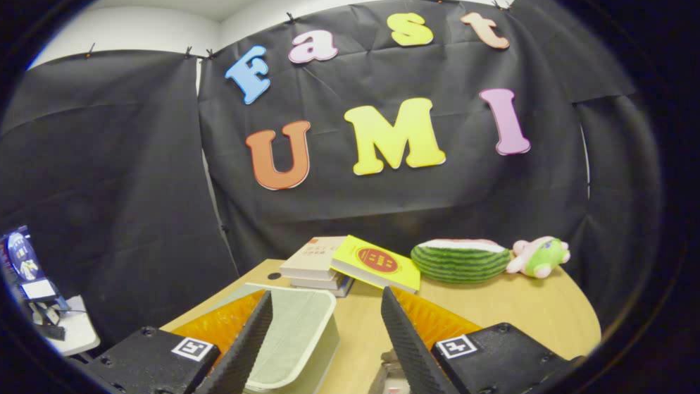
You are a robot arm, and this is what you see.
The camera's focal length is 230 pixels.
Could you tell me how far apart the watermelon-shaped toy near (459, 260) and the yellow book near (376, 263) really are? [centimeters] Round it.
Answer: roughly 23 centimeters
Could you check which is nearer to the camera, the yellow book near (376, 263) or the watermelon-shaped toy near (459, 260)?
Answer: the watermelon-shaped toy
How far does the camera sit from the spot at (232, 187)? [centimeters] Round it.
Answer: roughly 97 centimeters
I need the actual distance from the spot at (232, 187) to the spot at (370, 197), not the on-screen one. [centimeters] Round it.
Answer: roughly 64 centimeters
